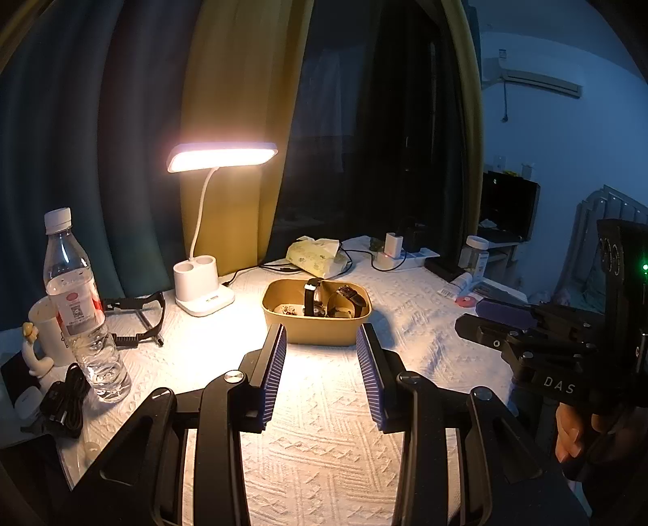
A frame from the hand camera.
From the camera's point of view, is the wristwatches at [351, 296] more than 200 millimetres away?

Yes

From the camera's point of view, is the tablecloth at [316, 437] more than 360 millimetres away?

No

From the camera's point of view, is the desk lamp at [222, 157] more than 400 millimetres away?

No

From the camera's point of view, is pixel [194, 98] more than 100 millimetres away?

Yes

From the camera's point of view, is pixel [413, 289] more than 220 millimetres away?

Yes

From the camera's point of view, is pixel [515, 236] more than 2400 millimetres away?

No

